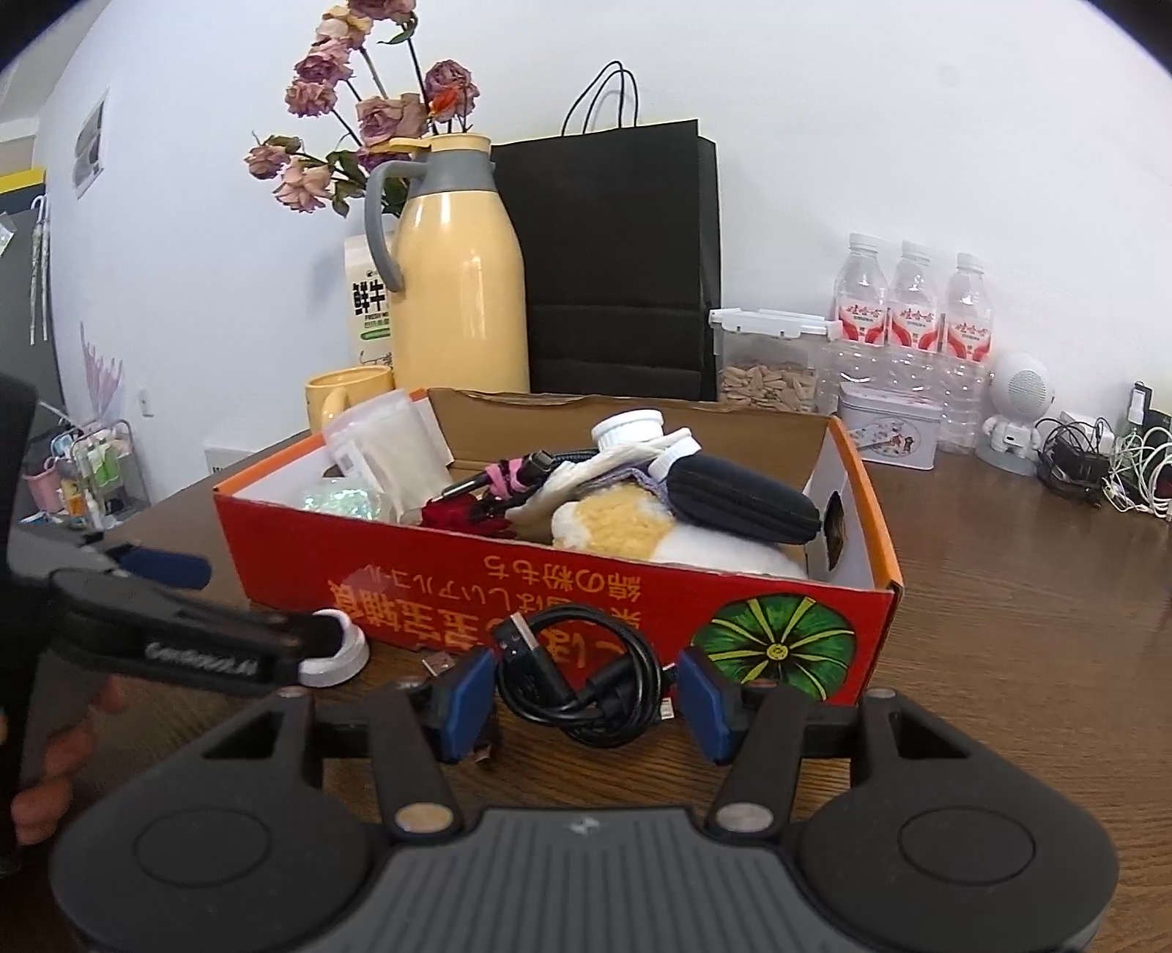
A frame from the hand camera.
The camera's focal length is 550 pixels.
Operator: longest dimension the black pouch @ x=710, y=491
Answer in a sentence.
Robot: The physical length of the black pouch @ x=710, y=491 comes to roughly 0.072 meters.
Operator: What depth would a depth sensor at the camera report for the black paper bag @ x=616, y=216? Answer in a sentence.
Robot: The camera depth at the black paper bag @ x=616, y=216 is 0.498 meters.
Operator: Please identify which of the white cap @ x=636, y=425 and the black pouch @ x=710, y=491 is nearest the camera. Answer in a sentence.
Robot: Out of the white cap @ x=636, y=425 and the black pouch @ x=710, y=491, closest to the camera is the black pouch.
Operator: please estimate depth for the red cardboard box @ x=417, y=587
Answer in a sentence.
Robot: From the viewpoint of this photo, the red cardboard box @ x=417, y=587 is 0.220 meters away.
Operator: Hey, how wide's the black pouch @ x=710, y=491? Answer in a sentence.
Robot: To fit around the black pouch @ x=710, y=491, the fingers should spread 0.028 meters.
